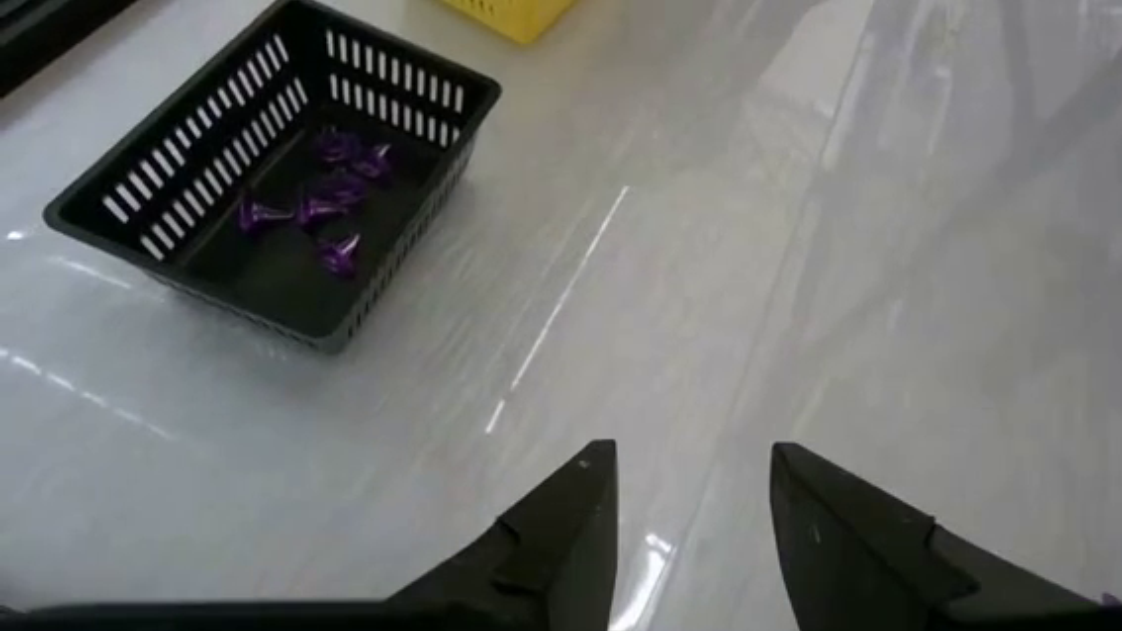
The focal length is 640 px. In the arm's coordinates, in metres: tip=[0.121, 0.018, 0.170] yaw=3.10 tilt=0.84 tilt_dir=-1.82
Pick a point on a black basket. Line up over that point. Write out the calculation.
Black basket: pixel (276, 175)
Where the gripper would land: (566, 595)
Offset right in the image ≈ -0.154 m
Offset up in the image ≈ 0.191 m
Image right, in the arm's axes = (cos(yaw), sin(yaw)) = (cos(3.10), sin(3.10)) = (-0.999, 0.042)
Image up, in the arm's axes = (-sin(yaw), cos(yaw)) = (-0.042, -0.999)
Move = offset right × image right + offset up × image up = -0.154 × (-0.999, 0.042) + 0.191 × (-0.042, -0.999) = (0.146, -0.197) m
Goal = tip + move = (0.121, 0.018) + (0.146, -0.197) = (0.267, -0.179) m
Length of the move = √(0.146² + (-0.197)²) = 0.245 m
Lined up before the move (within 0.02 m)? 0.245 ≥ 0.02, so no
